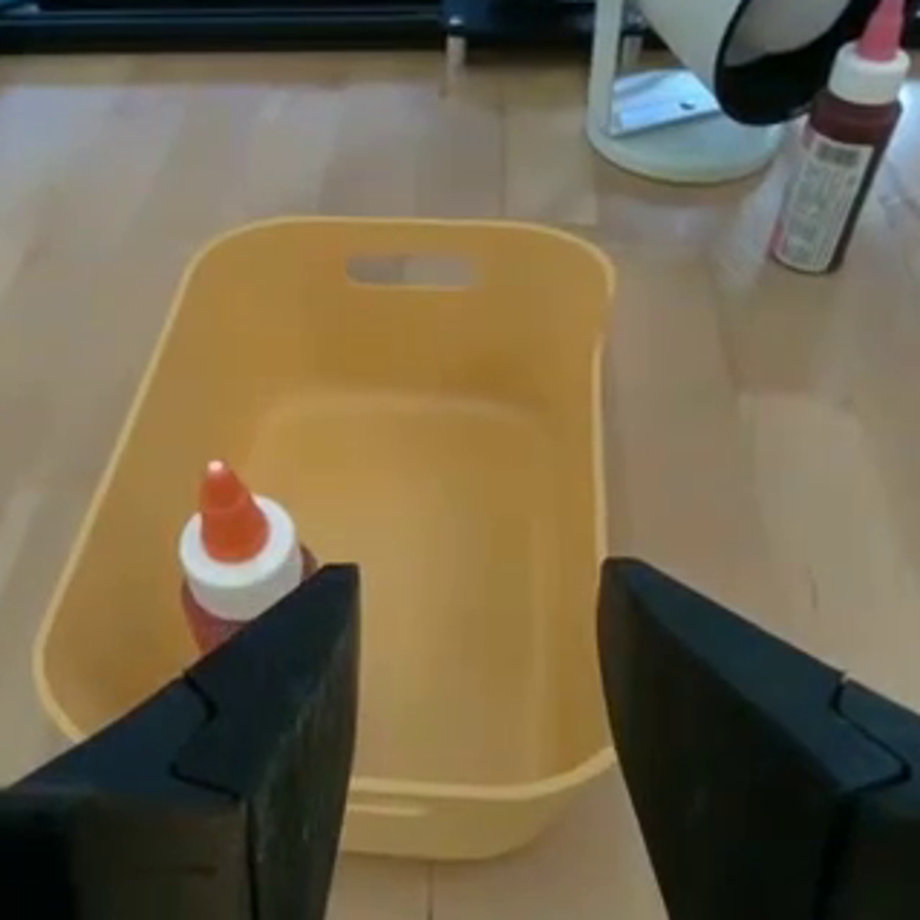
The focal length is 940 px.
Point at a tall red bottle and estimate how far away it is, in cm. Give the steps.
Location: (857, 113)
Endpoints: (812, 115), (887, 145)
Size in the image = √((887 − 812)² + (145 − 115)²) = 81 px
Physical size ≈ 3.3 cm
Depth = focal length × physical size ÷ size in the image = 940 × 3.3 ÷ 81 = 38.3 cm
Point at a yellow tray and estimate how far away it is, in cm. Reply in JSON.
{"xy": [396, 393], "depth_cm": 38.8}
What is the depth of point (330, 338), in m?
0.373
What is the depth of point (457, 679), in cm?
30.4
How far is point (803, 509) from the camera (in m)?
0.346
